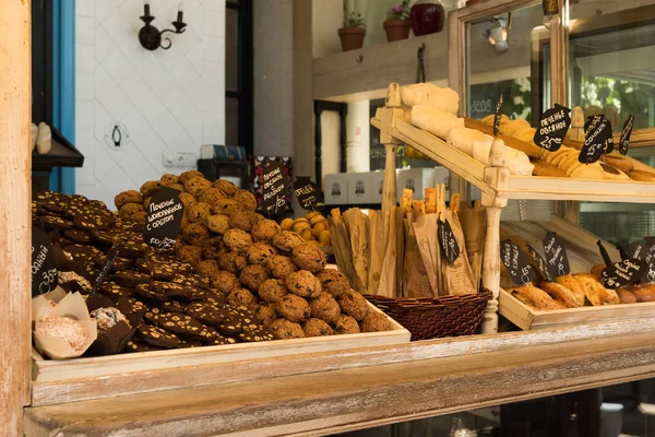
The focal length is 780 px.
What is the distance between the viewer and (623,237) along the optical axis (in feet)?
11.4

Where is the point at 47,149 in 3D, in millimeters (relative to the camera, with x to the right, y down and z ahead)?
(-1521, -377, 4227)

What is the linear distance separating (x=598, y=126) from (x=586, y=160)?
105 millimetres

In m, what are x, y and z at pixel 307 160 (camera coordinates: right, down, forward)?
(-0.18, -0.52, 6.94)

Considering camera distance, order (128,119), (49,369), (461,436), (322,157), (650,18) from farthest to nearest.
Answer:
(322,157)
(128,119)
(650,18)
(461,436)
(49,369)

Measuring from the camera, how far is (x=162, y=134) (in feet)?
17.3

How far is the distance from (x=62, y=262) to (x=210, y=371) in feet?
1.36

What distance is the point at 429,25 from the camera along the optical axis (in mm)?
6156

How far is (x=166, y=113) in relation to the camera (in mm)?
5293

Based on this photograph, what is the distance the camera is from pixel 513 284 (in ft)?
7.24

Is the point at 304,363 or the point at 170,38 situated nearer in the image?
the point at 304,363

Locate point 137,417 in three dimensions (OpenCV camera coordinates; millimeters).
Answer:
(-275, 287, 1121)

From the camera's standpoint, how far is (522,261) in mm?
2121

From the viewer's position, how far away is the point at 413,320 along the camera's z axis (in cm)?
184

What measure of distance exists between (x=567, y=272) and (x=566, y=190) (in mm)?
267

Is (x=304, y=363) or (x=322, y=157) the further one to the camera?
(x=322, y=157)

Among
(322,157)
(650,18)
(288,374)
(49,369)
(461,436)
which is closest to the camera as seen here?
(49,369)

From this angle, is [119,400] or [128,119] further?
[128,119]

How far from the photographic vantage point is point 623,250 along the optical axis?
2.33 metres

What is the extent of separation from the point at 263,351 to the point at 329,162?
5.55m

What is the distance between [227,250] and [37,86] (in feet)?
11.2

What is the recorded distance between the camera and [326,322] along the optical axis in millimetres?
1654

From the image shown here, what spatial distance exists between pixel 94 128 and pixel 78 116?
13 centimetres
